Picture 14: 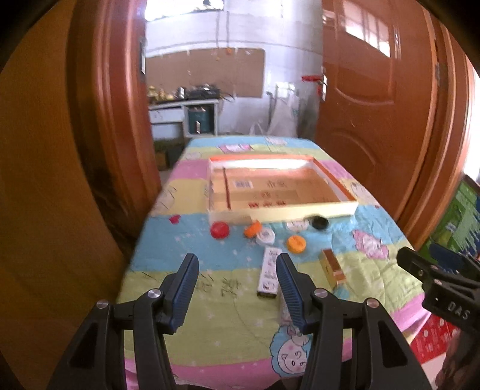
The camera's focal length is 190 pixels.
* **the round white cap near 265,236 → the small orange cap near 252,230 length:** 0.9 in
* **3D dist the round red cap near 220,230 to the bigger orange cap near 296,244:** 4.7 in
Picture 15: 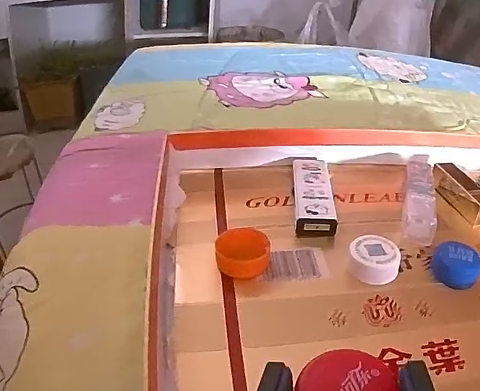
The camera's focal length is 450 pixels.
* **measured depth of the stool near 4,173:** 42.6 in
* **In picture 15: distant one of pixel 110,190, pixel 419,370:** Pixel 110,190
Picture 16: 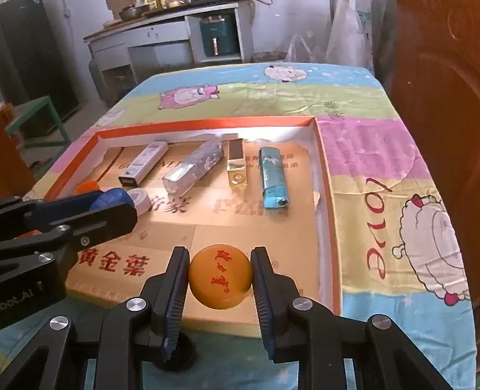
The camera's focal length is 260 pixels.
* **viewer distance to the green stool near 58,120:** 51.5 in
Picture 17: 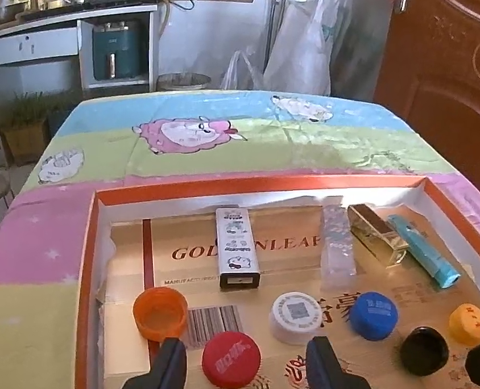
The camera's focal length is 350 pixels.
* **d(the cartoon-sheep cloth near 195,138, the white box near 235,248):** 8.3 in
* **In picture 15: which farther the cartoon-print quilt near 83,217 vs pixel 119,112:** Pixel 119,112
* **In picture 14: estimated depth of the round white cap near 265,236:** 11.0 in
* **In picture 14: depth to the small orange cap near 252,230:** 10.9 in
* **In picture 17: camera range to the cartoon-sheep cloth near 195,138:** 15.9 in
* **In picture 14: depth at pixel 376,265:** 9.2 in
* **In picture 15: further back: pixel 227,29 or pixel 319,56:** Pixel 227,29
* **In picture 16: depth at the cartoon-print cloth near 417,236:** 7.5 in
